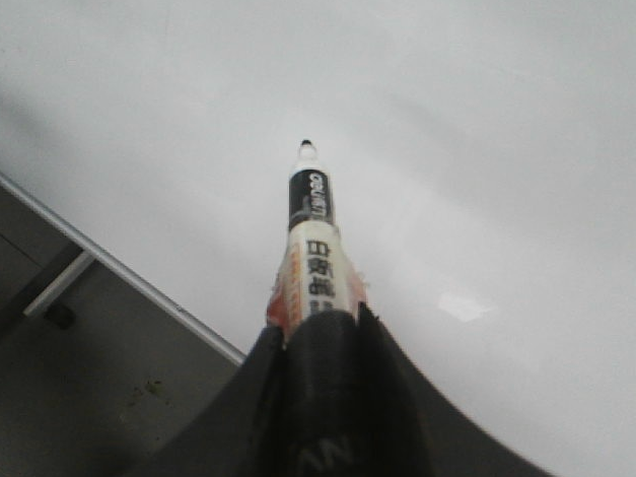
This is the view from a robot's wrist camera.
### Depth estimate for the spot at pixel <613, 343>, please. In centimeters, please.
The spot at pixel <613, 343> sits about 26.8 centimeters away.

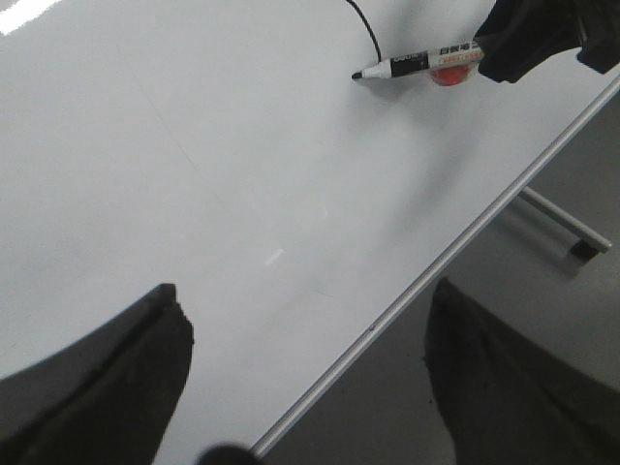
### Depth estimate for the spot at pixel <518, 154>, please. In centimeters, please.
The spot at pixel <518, 154> sits about 51.4 centimeters away.

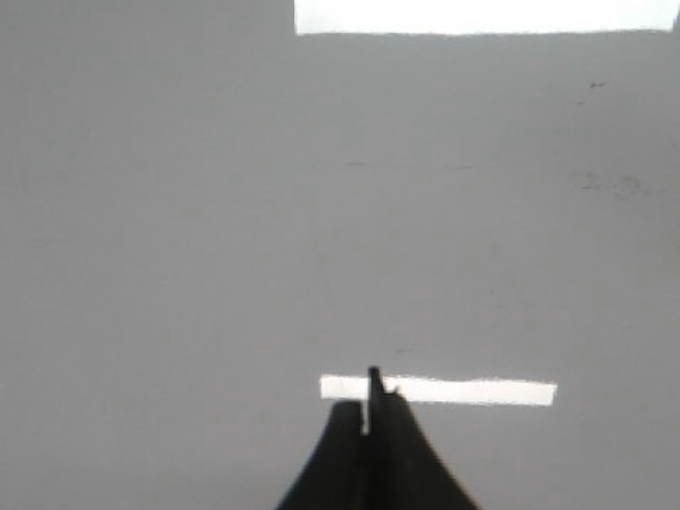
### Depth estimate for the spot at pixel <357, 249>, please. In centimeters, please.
The spot at pixel <357, 249> sits about 35.9 centimeters away.

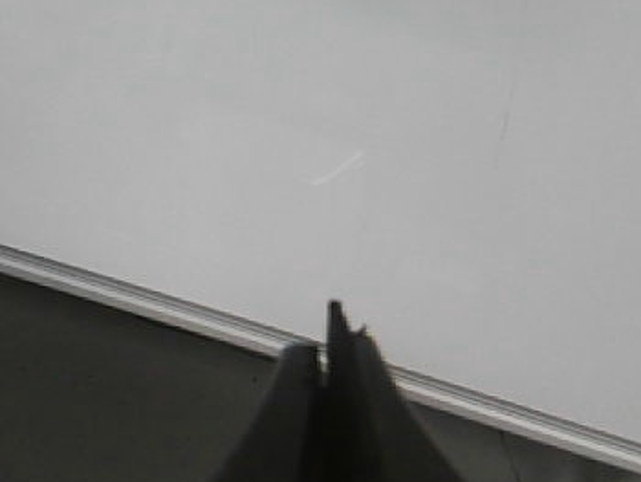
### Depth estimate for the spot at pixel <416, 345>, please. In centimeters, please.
The spot at pixel <416, 345> sits about 46.1 centimeters away.

